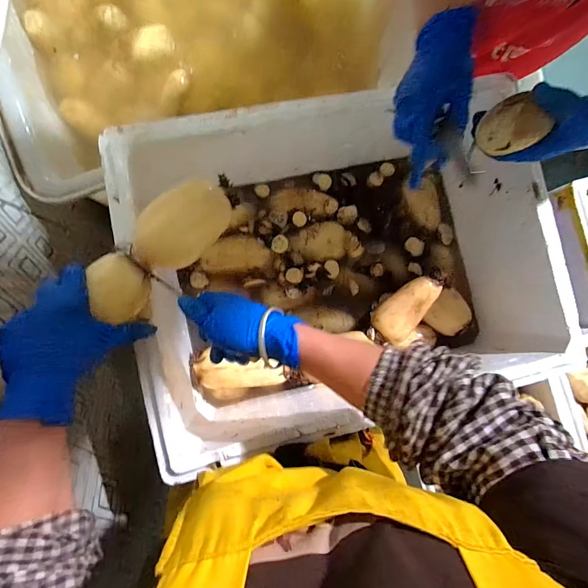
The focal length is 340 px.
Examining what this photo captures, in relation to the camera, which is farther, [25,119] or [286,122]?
[25,119]

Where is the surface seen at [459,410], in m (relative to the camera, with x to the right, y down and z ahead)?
(0.125, 0.088, 0.261)

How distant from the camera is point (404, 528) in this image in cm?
18.3

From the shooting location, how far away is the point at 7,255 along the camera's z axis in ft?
1.538

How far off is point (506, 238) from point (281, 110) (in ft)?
1.322

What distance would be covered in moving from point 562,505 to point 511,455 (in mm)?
34

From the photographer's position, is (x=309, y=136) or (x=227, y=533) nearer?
(x=227, y=533)

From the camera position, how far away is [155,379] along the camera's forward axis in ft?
1.339

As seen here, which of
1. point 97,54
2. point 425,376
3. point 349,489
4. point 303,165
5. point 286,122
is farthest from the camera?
point 97,54

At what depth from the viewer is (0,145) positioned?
0.517 m

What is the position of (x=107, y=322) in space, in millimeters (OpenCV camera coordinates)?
(-195, 30, 354)

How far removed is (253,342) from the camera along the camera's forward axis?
33.9cm

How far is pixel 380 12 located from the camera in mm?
774

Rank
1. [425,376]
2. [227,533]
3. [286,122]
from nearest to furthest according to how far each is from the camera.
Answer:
[227,533] < [425,376] < [286,122]

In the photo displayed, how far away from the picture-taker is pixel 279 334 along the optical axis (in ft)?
1.085

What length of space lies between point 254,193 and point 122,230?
277mm

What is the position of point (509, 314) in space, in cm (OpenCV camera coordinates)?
(36.3, 3.4, 57.9)

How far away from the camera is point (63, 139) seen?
62.8 cm

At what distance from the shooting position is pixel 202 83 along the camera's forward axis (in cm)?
76.6

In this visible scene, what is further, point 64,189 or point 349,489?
point 64,189

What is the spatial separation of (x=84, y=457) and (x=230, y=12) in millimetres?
928

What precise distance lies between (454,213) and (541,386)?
631 mm

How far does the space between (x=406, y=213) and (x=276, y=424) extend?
1.507 ft
